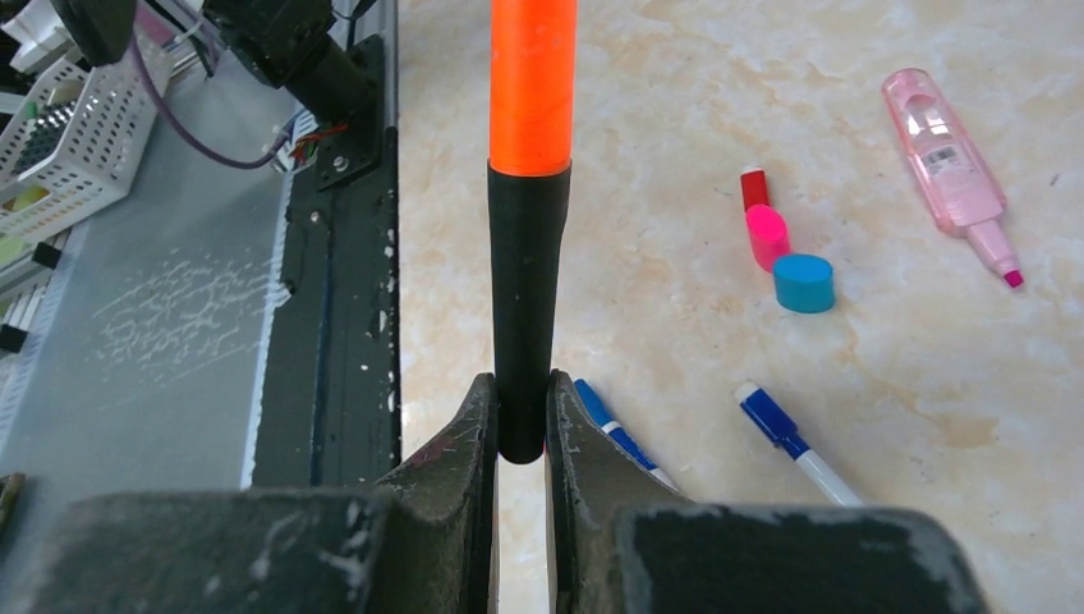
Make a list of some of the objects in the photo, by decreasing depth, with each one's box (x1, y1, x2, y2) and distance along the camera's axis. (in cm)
1. white plastic basket: [0, 35, 173, 242]; 65.4 cm
2. red cap: [740, 169, 771, 211]; 29.9 cm
3. blue cap: [574, 379, 614, 427]; 28.6 cm
4. pink cap: [745, 205, 791, 272]; 26.3 cm
5. pink highlighter bottle: [882, 68, 1024, 288]; 24.7 cm
6. blue cap: [772, 253, 836, 313]; 24.7 cm
7. blue cap: [735, 382, 809, 459]; 24.5 cm
8. blue and white marker: [734, 382, 863, 507]; 24.2 cm

